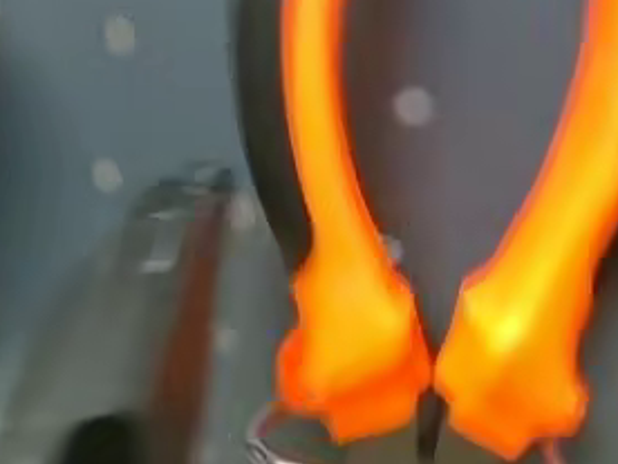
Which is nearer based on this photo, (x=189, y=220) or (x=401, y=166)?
(x=189, y=220)

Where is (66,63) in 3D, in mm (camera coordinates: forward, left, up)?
(157, 42, 30)

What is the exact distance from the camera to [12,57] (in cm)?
15.9

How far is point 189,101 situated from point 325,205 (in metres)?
0.039

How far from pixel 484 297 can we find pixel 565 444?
46 mm

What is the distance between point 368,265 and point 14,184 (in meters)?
0.075

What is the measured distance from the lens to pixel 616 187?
119 mm

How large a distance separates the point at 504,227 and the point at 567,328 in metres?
0.026

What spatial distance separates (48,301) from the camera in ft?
0.574

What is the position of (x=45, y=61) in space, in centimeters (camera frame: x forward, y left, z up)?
(15.7, 4.6, 3.0)

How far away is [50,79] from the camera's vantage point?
158mm

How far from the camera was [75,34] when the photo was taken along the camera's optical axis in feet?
0.506

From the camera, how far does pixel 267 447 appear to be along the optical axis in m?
0.172

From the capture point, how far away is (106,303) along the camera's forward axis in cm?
10.1

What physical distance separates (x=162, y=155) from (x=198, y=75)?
0.054 feet

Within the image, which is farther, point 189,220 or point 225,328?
point 225,328

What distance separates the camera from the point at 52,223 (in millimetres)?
169

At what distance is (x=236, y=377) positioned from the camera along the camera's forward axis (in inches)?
6.64

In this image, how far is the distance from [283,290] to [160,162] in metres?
0.031

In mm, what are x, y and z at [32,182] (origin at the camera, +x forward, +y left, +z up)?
(167, 51, 9)
